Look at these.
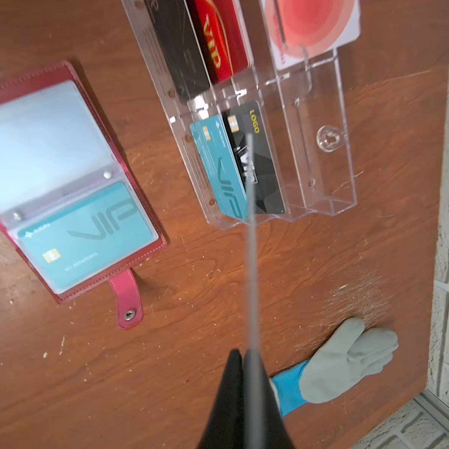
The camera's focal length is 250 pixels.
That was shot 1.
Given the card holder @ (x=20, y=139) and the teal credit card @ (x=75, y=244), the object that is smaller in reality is the teal credit card.
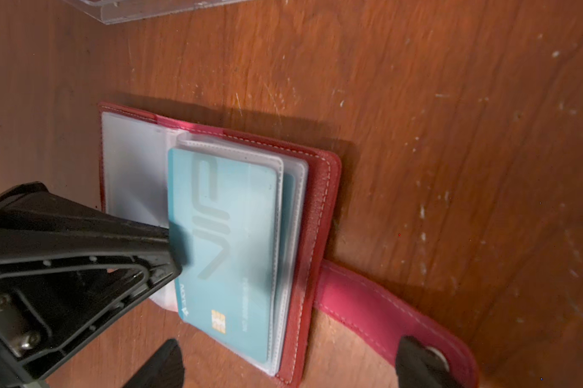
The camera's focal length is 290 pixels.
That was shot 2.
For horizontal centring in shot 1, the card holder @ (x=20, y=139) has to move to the right.
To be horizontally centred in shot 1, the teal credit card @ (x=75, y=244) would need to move right.
